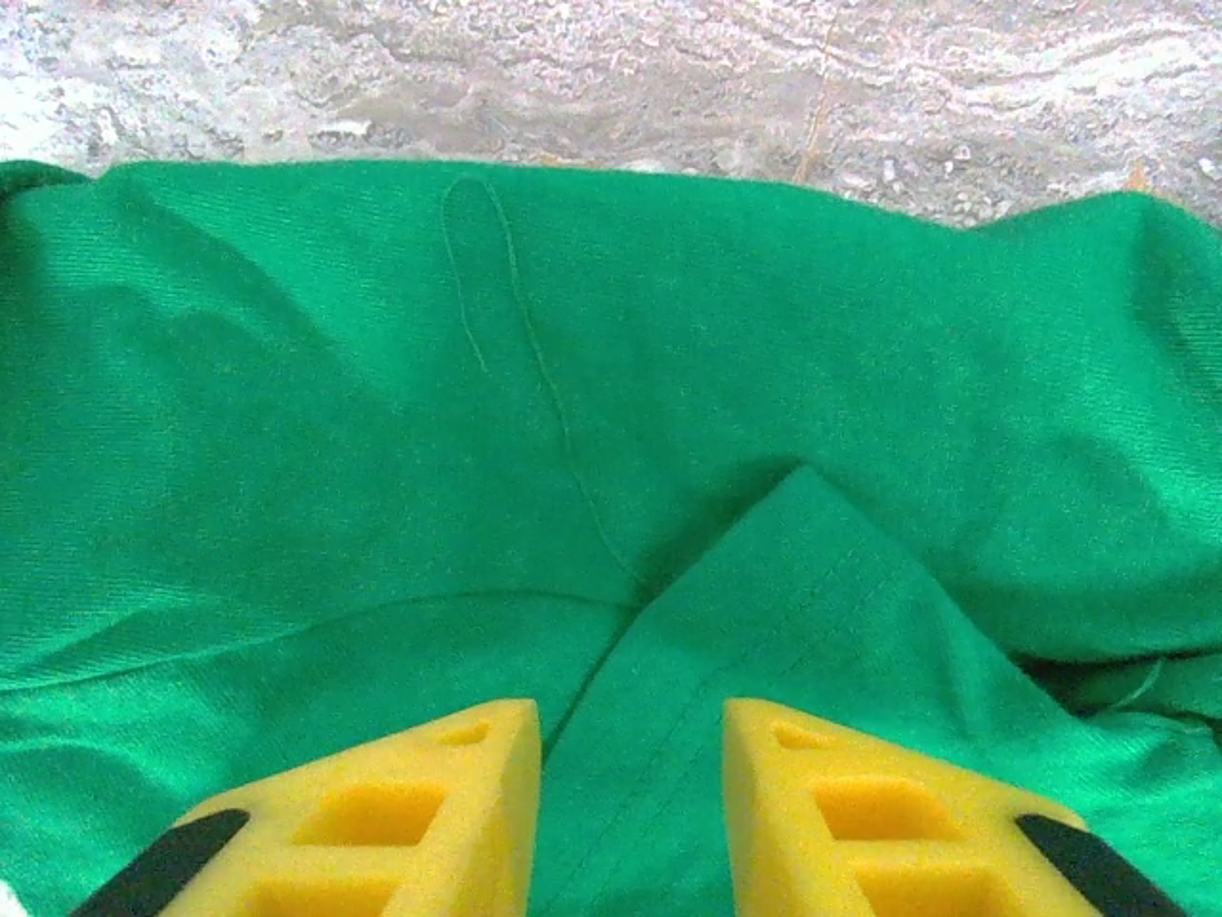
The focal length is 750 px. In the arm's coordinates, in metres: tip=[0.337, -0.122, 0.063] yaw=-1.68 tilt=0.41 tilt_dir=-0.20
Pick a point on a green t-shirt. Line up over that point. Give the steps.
Green t-shirt: pixel (379, 447)
Going straight down, the gripper lands at: (623, 661)
Gap right in the picture ≈ -0.041 m
Gap up in the picture ≈ 0.036 m
Picture right, in the arm's axes = (cos(yaw), sin(yaw)) = (cos(-1.68), sin(-1.68)) = (-0.109, -0.994)
Picture up, in the arm's axes = (-sin(yaw), cos(yaw)) = (0.994, -0.109)
Move = gap right · picture right + gap up · picture up = -0.041 · (-0.109, -0.994) + 0.036 · (0.994, -0.109) = (0.040, 0.037) m
Target = tip + move = (0.337, -0.122) + (0.040, 0.037) = (0.377, -0.085) m
Length of the move = √(0.040² + 0.037²) = 0.054 m
Already lined up (within 0.02 m)? 0.054 ≥ 0.02, so no
